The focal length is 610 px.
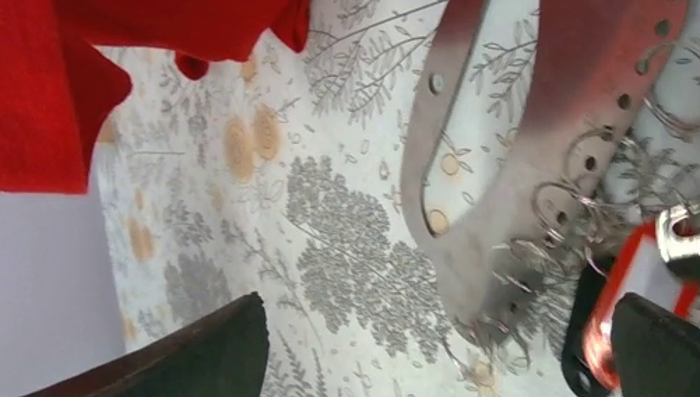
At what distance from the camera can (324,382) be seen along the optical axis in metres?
0.331

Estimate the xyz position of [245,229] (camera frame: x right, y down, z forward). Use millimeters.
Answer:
(-63, 20, 386)

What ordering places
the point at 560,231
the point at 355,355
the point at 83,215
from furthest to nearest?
the point at 83,215
the point at 355,355
the point at 560,231

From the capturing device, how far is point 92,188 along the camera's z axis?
2.348 ft

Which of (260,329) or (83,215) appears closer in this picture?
(260,329)

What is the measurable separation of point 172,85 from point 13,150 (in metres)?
0.275

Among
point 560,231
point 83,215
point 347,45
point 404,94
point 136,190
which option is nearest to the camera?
point 560,231

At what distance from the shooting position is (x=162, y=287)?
55.9 centimetres

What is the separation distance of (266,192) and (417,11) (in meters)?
0.161

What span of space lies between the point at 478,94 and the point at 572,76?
0.041m

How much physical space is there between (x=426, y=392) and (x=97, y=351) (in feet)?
2.012

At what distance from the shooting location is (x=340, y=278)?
11.69 inches

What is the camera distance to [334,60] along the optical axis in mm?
271

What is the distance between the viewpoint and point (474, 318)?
0.720ft

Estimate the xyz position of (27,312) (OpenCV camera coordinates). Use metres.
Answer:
(-0.349, 0.126, 0.712)

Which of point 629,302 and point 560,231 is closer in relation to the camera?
point 629,302

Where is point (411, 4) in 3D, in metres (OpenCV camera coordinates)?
(0.023, -0.070, 0.223)

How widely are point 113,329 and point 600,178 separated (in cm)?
71.4

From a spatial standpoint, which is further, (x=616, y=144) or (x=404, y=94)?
(x=404, y=94)

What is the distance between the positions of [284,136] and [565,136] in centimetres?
17.7

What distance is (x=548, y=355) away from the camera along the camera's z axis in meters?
0.191

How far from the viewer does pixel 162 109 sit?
1.553 ft

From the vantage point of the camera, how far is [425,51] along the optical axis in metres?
0.221
